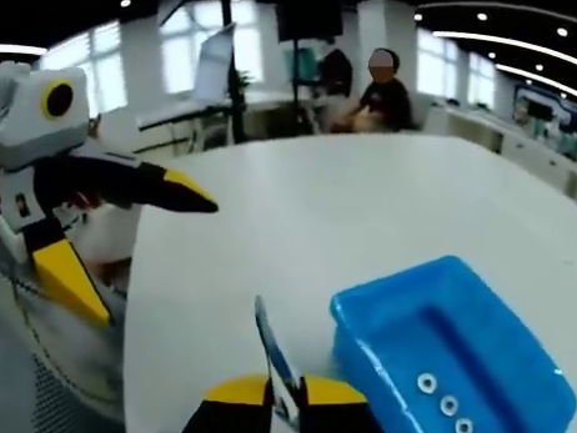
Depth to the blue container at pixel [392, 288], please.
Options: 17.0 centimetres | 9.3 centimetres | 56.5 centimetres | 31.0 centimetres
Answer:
17.0 centimetres
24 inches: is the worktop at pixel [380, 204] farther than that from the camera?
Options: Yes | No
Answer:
No
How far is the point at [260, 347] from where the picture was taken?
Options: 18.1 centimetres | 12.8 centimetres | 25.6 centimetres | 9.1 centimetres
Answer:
18.1 centimetres
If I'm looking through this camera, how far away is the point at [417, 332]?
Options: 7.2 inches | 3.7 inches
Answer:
7.2 inches
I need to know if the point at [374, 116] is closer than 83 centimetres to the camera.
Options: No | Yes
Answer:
No
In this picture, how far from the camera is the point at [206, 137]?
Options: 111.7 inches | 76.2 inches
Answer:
76.2 inches
